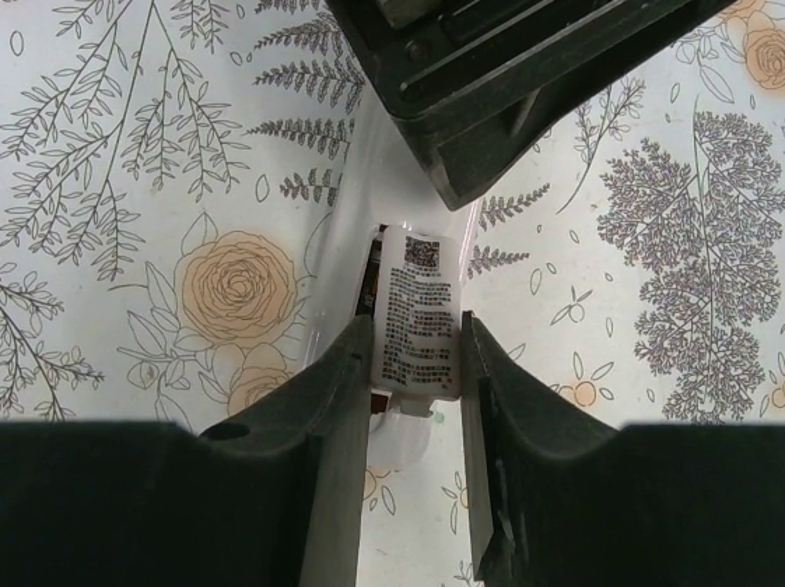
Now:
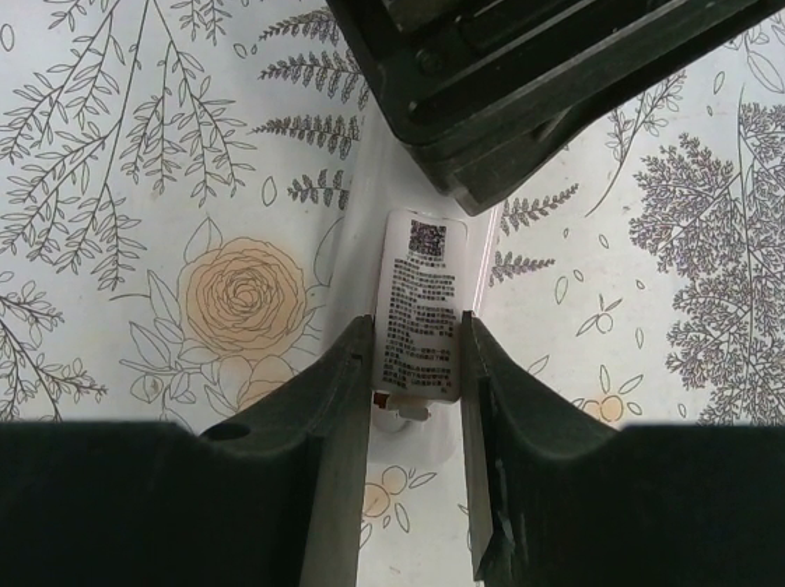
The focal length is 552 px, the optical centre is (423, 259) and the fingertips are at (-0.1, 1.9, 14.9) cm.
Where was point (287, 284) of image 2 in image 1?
[279, 275]
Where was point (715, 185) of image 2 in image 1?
[675, 185]
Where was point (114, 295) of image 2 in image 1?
[112, 285]
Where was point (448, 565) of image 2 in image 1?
[432, 547]
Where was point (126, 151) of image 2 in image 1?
[127, 150]
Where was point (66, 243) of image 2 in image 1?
[68, 236]
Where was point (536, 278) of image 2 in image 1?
[512, 271]
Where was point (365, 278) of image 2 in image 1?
[355, 273]
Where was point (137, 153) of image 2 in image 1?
[138, 151]
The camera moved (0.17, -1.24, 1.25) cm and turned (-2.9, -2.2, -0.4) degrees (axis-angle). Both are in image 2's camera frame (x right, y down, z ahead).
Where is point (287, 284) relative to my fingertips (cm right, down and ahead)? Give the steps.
Match in image 1: (279, 275)
Lens distortion: small
Corrected for the turn = (279, 275) rotated by (2.9, 2.2, 0.4) degrees = (301, 246)
Parallax in y = 246 - 284 = -38 px
Pixels from centre = 246 - 259 = -13 px
Depth = (focal length * move down - pixels from centre * move ahead) / parallax = (552 * (-1.24) - (-13) * 1.25) / (-38) = (-684.48 - (-16.25)) / (-38) = -668.23 / (-38) = 17.6 cm
Right of the camera = (x - centre x) * depth / focal length = (287 - 423) * 17.6 / 552 = -4.3 cm
Down from the camera = (y - centre y) * depth / focal length = (284 - 259) * 17.6 / 552 = 0.8 cm
From the fingertips = (right, down, depth) - fingertips = (-4.3, 0.8, 17.6) - (-0.1, 1.9, 14.9) = (-4.2, -1.1, 2.7) cm
Would closing now pinch that exact spot? no
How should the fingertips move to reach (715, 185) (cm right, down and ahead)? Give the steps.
Match in image 1: (675, 185)
Lens distortion: small
Corrected for the turn = (675, 185) rotated by (2.9, 2.2, 0.4) degrees = (704, 157)
Parallax in y = 157 - 185 = -28 px
Pixels from centre = 157 - 259 = -102 px
Depth = (focal length * move down - pixels from centre * move ahead) / parallax = (552 * (-1.24) - (-102) * 1.25) / (-28) = (-684.48 - (-127.5)) / (-28) = -556.98 / (-28) = 19.9 cm
Right of the camera ≈ 10.7 cm
Down from the camera ≈ -2.7 cm
From the fingertips = (right, down, depth) - fingertips = (10.7, -2.7, 19.9) - (-0.1, 1.9, 14.9) = (10.8, -4.6, 5.0) cm
Would closing now pinch that exact spot? no
